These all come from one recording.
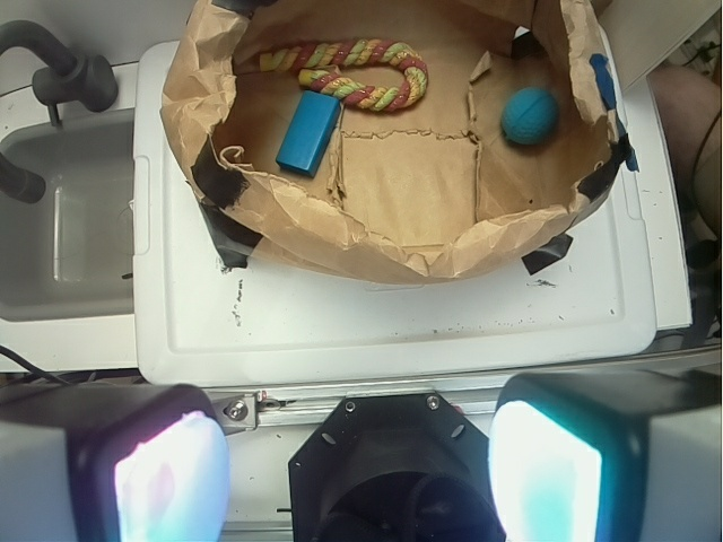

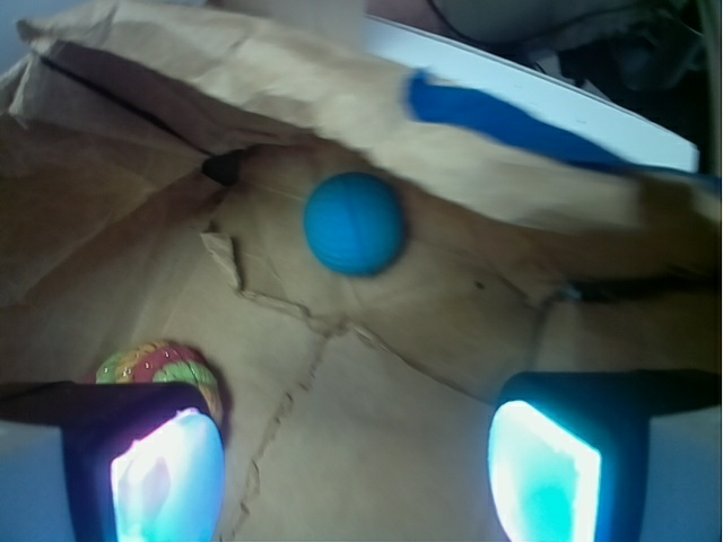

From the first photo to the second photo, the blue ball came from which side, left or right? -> Right
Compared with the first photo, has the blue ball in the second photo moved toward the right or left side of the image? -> Left
